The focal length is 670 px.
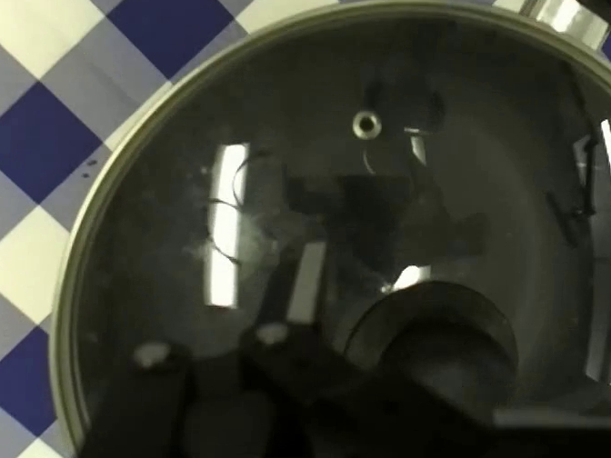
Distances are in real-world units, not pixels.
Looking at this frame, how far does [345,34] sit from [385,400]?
16.1 centimetres

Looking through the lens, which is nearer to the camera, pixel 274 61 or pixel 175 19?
pixel 274 61

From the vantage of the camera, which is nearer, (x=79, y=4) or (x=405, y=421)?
(x=405, y=421)

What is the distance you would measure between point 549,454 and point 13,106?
0.31 meters

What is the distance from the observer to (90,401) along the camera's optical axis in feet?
0.82

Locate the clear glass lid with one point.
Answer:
(408, 182)

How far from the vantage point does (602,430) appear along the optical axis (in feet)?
0.31

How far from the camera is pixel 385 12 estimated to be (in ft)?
0.72

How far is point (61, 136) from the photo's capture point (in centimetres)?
32.9

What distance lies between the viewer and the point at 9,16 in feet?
1.04

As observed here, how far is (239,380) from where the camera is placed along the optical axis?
0.12 meters

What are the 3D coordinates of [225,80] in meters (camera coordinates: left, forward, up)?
(0.027, 0.229, 0.051)

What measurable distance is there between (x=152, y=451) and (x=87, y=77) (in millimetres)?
264

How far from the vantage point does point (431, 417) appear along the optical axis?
0.09 metres

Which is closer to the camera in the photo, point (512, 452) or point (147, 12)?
point (512, 452)

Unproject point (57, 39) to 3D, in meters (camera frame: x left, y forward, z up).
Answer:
(0.113, 0.319, 0.088)

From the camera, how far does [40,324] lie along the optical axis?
350 millimetres

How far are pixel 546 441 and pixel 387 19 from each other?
0.17 meters
